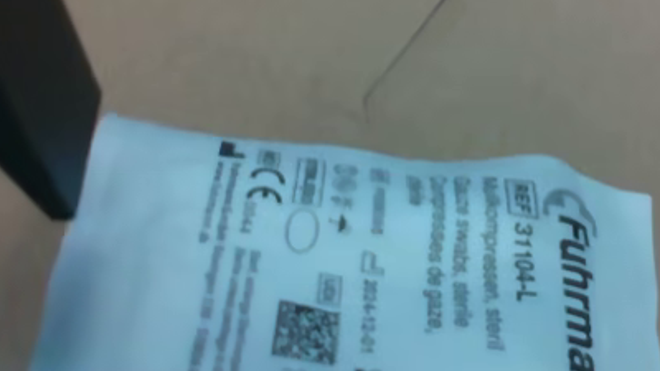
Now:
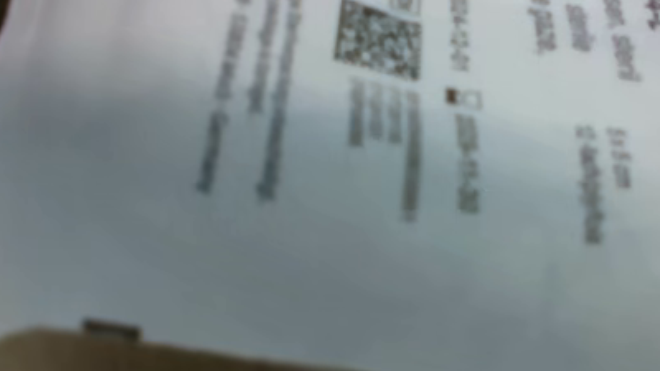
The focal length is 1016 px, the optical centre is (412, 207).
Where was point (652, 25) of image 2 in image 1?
[519, 296]
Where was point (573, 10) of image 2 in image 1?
[458, 288]
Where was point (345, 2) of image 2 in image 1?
[282, 304]
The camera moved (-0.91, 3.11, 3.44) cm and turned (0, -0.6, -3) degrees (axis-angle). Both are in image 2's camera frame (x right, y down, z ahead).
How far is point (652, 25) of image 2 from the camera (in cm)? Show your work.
In image 1: (519, 296)
Lens distortion: small
Corrected for the turn = (519, 296) rotated by (0, 0.6, 3) degrees = (525, 302)
Shift in y = 302 − 25 = 277 px
Pixels from centre = 302 − 207 = 95 px
Depth = (focal length × move down − pixels from centre × move ahead) / shift = (1016 × 3.11 − 95 × 3.44) / 277 = (3159.76 − 326.8) / 277 = 2832.96 / 277 = 10.2 cm
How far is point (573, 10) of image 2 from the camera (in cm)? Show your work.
In image 1: (458, 288)
Lens distortion: small
Corrected for the turn = (458, 288) rotated by (0, 0.6, 3) degrees = (464, 291)
Shift in y = 291 − 10 = 281 px
Pixels from centre = 291 − 207 = 84 px
Depth = (focal length × move down − pixels from centre × move ahead) / shift = (1016 × 3.11 − 84 × 3.44) / 281 = (3159.76 − 288.96) / 281 = 2870.8 / 281 = 10.2 cm
